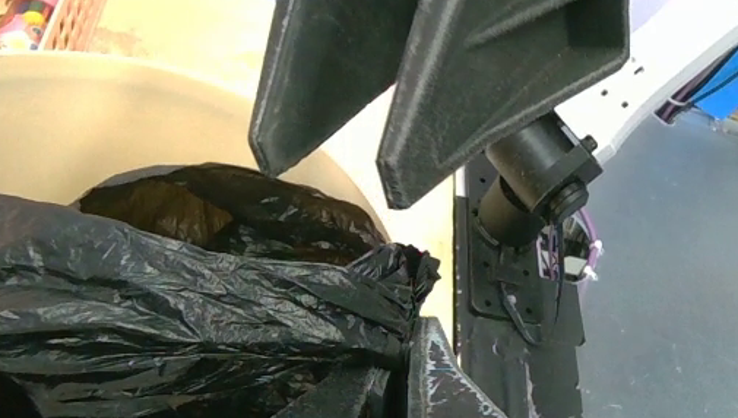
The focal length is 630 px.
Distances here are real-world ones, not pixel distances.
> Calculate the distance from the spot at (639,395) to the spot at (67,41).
22 inches
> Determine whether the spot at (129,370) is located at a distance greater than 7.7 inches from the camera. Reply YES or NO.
NO
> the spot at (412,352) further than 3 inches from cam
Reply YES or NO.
YES
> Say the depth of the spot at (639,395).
21 inches
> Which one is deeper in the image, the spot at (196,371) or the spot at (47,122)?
The spot at (47,122)
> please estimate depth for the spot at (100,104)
11 inches
